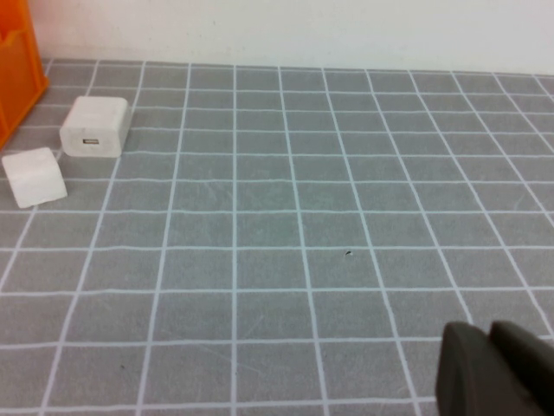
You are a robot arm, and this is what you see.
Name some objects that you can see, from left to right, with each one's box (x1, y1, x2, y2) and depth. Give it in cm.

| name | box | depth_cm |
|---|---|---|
| orange plastic object | [0, 0, 48, 148] | 45.0 |
| white cube | [2, 147, 68, 208] | 36.6 |
| white cube | [60, 96, 132, 158] | 41.1 |

